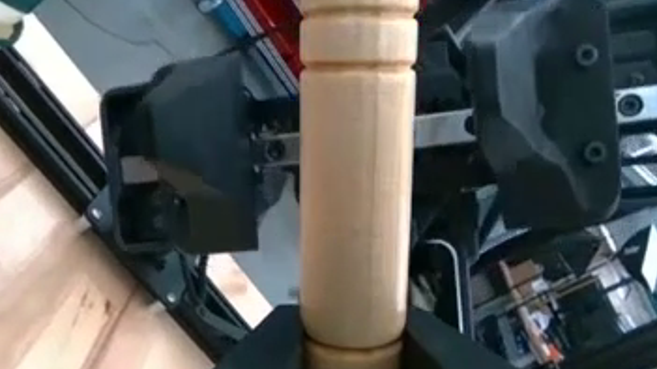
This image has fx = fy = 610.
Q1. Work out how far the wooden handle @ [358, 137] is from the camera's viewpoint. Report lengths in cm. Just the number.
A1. 9.0

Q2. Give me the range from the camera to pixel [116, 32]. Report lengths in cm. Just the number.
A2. 288.3

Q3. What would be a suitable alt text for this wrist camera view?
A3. A smooth, pale wooden cylinder with carved grooves stands out in front of black gripper parts, with a wooden surface and a cluttered workspace behind.

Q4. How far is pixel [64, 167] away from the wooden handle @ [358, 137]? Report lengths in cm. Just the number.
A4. 51.7

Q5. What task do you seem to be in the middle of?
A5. It isn't certain from one photo, but I seem to be handling or approaching a grooved, rounded wooden piece that is right in front of my camera.

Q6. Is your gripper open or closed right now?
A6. My gripper's two black jaws are spread open, with a gap between them.

